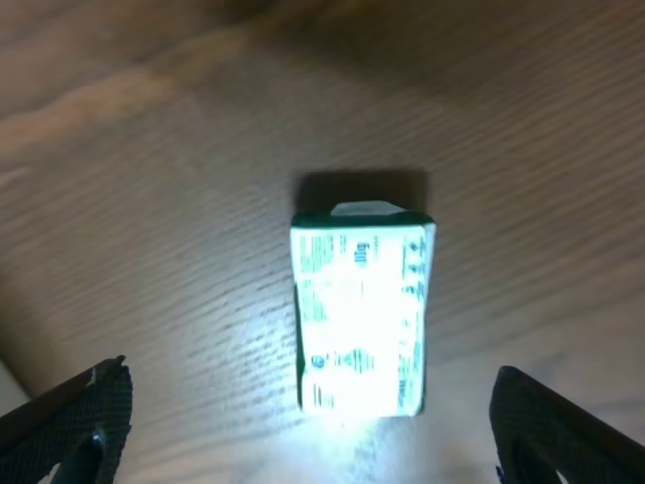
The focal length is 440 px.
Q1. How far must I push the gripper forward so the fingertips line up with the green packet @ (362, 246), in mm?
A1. 78

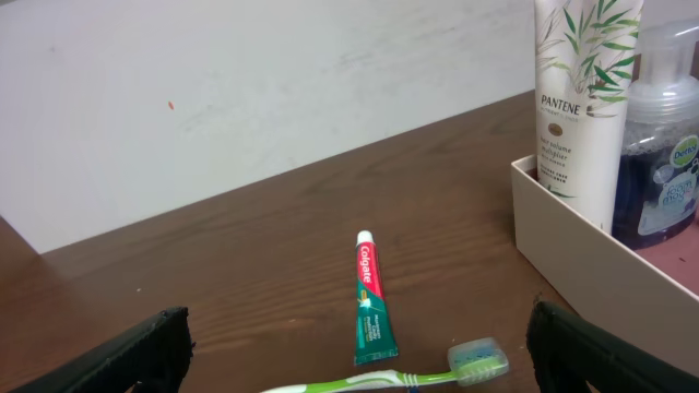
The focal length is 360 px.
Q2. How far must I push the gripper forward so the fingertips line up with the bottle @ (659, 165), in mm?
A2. 159

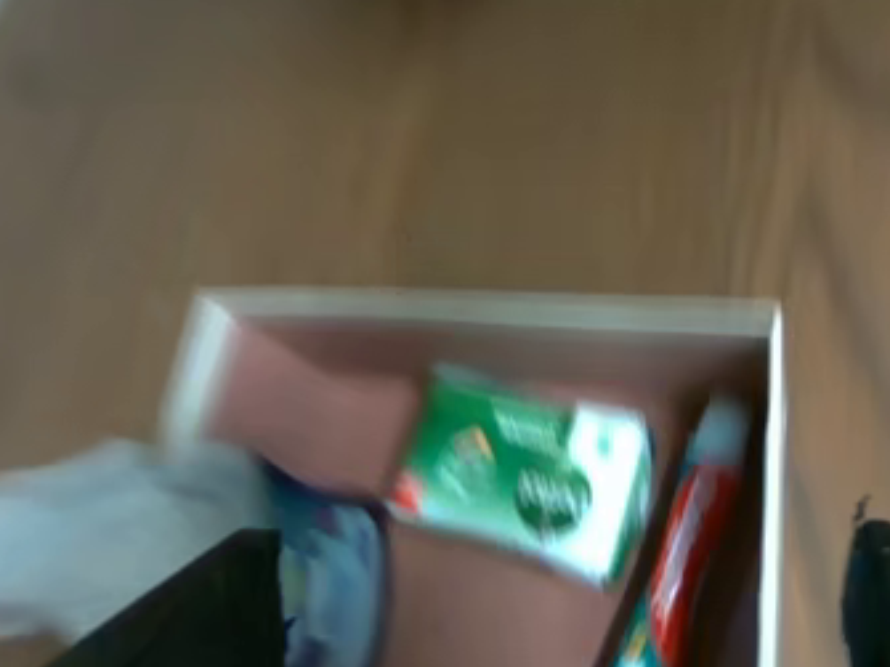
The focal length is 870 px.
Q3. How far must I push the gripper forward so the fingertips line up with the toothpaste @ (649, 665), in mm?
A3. 124

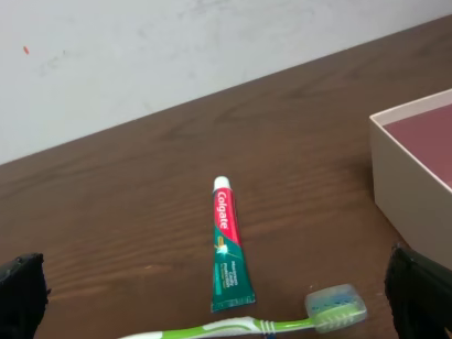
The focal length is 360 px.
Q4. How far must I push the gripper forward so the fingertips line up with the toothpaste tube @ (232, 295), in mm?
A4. 124

